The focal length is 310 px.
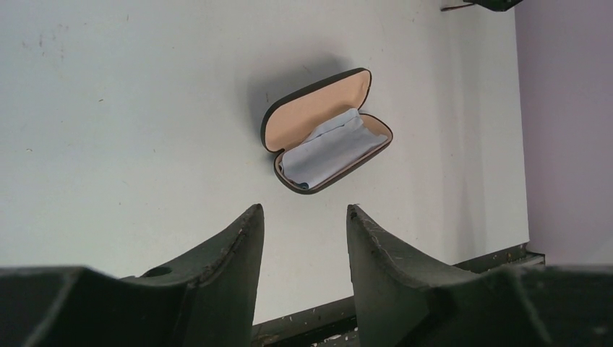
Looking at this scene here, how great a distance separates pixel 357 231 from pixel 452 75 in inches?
20.73

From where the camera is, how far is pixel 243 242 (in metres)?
0.098

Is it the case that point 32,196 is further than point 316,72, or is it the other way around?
point 316,72

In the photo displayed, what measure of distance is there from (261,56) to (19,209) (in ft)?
0.810

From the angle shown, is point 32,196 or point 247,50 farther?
point 247,50

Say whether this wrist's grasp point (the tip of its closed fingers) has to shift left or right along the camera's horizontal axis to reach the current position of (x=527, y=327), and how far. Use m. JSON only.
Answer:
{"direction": "right", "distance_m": 0.024}

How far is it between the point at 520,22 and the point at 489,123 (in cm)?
32.5

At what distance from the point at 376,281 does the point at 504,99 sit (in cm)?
71.8

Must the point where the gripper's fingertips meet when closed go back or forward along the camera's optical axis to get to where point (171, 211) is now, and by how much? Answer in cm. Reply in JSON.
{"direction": "forward", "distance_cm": 12.9}

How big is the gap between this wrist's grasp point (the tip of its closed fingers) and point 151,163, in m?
0.184

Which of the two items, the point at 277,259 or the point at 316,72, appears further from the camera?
the point at 316,72

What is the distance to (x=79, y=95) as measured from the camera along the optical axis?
9.61 inches

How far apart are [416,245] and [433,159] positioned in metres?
0.141

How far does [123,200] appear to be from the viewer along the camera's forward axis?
0.845 ft

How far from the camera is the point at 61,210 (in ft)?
0.770

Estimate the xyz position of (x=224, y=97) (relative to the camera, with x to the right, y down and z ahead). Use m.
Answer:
(-0.084, -0.078, 0.311)

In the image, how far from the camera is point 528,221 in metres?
0.715

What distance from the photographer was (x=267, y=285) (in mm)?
326

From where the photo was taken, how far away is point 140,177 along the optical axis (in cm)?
26.5

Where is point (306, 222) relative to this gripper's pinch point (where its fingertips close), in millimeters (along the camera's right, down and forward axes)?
(-1, 37, 208)

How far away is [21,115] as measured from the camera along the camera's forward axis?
0.224 metres

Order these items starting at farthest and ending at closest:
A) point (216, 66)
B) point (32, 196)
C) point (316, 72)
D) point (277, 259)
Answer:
1. point (316, 72)
2. point (277, 259)
3. point (216, 66)
4. point (32, 196)

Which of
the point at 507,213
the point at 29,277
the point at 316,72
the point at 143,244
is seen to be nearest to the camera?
the point at 29,277

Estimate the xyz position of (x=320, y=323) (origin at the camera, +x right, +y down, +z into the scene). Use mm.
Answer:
(15, 174, 362)

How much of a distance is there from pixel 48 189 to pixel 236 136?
0.516 ft

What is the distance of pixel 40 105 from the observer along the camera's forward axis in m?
0.230

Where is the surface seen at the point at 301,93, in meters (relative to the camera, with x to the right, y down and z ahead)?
(-0.007, -0.081, 0.312)
